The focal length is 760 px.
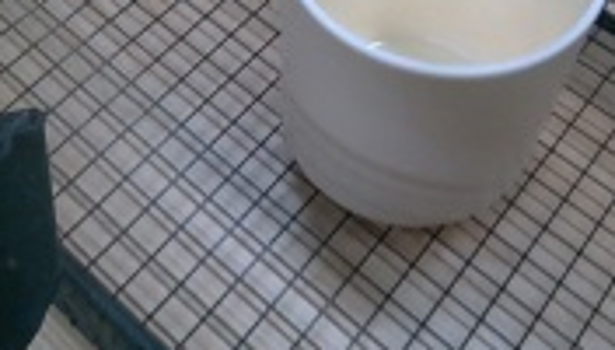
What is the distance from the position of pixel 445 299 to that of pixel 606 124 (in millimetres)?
88

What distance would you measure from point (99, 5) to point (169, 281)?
0.379 ft

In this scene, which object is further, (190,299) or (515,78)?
(190,299)

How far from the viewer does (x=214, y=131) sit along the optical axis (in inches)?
10.48

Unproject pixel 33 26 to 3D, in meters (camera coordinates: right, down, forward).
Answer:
(-0.104, -0.057, 0.288)

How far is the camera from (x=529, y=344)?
0.763 ft

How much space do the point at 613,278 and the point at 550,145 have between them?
4.9 centimetres

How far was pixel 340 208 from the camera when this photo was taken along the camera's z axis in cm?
25.2

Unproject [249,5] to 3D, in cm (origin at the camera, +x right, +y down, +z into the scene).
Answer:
(-2.2, -6.6, 29.0)

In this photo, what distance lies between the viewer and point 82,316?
237 millimetres

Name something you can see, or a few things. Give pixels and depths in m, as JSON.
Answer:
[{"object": "cream mug", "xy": [438, 29], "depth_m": 0.264}]

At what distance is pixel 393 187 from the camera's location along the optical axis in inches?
8.36

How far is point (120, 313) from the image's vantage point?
0.238 meters

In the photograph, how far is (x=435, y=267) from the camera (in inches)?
9.56

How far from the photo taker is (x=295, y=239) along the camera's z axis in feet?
0.813

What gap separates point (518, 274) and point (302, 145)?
0.262ft

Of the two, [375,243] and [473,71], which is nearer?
[473,71]

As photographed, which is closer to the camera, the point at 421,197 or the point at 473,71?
the point at 473,71
